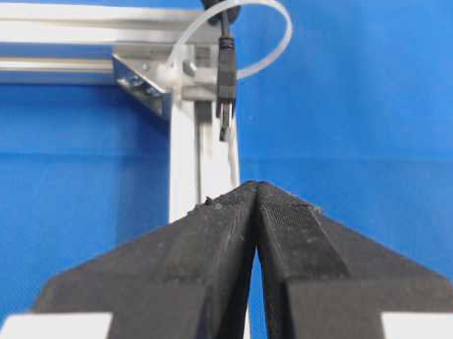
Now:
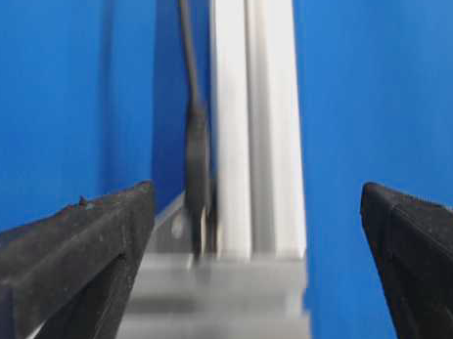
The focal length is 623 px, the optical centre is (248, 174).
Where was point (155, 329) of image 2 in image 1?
out of view
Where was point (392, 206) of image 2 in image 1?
on the gripper
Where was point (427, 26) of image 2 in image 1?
out of view
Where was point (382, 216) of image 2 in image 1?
on the gripper
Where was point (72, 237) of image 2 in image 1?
on the gripper
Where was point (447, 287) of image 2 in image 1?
on the gripper
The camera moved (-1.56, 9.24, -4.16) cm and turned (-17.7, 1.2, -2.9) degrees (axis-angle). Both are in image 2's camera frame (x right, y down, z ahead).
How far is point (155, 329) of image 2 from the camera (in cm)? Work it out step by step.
In image 1: out of view, so can't triangulate
Depth by eye ≈ 20.1 cm
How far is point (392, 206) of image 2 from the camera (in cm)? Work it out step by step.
In image 1: it moves with the camera, so can't triangulate
Depth by eye ≈ 13.0 cm
